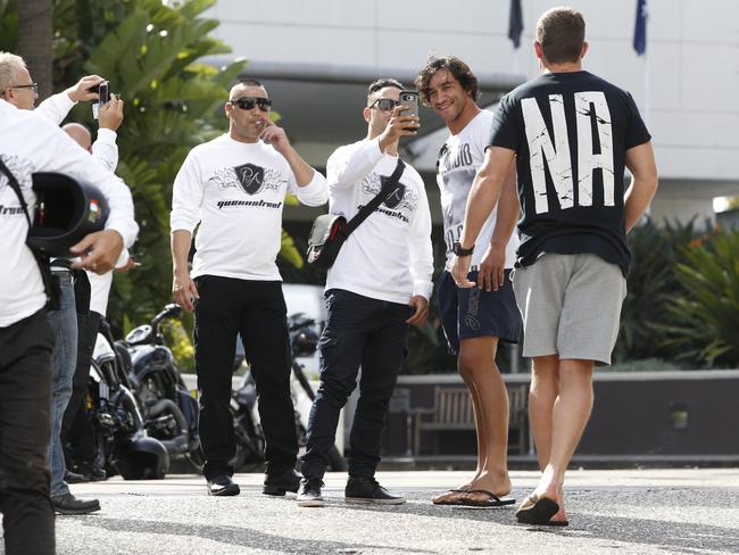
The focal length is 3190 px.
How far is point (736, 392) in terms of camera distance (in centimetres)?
3881

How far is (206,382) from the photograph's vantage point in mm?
15547

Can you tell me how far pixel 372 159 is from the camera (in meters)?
14.5

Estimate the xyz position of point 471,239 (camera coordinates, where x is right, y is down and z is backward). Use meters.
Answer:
(0.43, -0.16, -13.47)

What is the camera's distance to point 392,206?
1515cm

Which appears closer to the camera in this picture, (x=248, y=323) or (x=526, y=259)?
(x=526, y=259)

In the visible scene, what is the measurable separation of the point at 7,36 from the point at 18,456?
22440mm

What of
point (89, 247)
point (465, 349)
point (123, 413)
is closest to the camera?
point (89, 247)

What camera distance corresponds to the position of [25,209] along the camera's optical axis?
30.1 feet

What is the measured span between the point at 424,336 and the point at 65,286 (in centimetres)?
3332

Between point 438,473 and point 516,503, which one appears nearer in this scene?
point 516,503

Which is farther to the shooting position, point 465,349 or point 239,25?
point 239,25

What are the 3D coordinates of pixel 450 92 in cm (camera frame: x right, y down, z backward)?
(38, -87, -1504)

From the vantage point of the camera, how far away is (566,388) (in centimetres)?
1275

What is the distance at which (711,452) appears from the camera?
38187 mm

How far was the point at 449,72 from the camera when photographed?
592 inches

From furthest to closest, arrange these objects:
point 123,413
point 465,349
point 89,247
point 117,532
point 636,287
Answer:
point 636,287 > point 123,413 > point 465,349 > point 117,532 > point 89,247

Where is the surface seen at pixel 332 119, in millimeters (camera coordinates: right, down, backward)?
(-623, -2657, -53906)

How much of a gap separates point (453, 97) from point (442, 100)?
6cm

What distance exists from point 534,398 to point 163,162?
1926 cm

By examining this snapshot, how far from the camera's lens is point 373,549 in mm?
11187

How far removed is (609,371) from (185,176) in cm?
2705

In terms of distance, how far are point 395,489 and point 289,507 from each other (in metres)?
3.93
